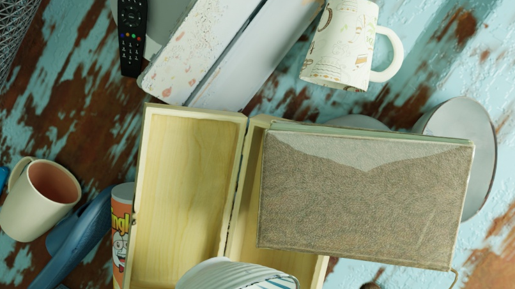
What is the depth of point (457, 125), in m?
0.659
